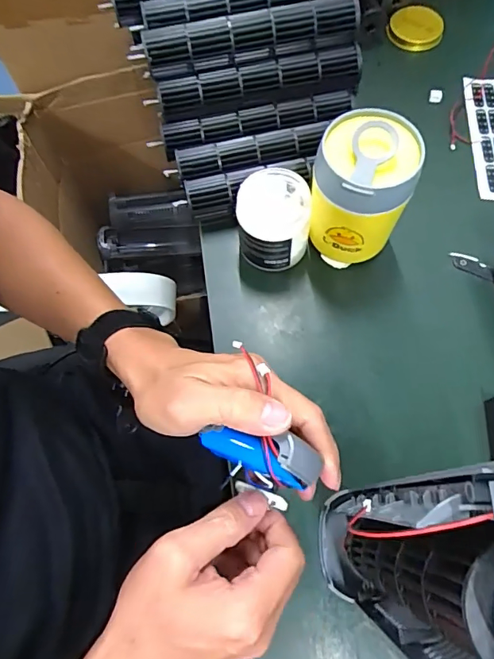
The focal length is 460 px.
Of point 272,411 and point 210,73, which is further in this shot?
point 210,73

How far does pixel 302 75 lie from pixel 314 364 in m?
0.33

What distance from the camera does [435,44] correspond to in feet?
2.04

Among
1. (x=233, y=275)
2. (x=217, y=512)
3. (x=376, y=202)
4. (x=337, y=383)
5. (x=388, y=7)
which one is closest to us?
(x=217, y=512)

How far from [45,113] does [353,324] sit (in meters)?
0.84

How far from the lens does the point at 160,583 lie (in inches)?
10.12

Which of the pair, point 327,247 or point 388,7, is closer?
point 327,247

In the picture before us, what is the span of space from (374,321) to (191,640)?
339mm

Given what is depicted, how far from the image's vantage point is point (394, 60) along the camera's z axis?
0.62 metres

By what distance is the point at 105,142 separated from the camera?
1085mm

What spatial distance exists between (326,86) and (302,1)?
87 mm

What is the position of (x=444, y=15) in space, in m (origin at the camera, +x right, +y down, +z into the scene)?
(0.271, -0.431, 0.634)

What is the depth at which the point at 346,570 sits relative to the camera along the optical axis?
390 mm

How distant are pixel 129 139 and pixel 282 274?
765 millimetres

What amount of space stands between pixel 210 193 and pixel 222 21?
17.6cm

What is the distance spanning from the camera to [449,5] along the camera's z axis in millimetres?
639

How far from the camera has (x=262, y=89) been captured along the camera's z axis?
52.4 cm

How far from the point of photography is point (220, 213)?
20.29 inches

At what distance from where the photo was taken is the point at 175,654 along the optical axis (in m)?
0.26

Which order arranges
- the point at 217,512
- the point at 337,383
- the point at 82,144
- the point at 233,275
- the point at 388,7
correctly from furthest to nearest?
the point at 82,144
the point at 388,7
the point at 233,275
the point at 337,383
the point at 217,512

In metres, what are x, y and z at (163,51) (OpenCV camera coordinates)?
(-0.087, -0.290, 0.481)

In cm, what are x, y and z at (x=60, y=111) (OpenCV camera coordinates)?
(-38.9, -45.6, 96.6)

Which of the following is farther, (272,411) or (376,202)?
(376,202)
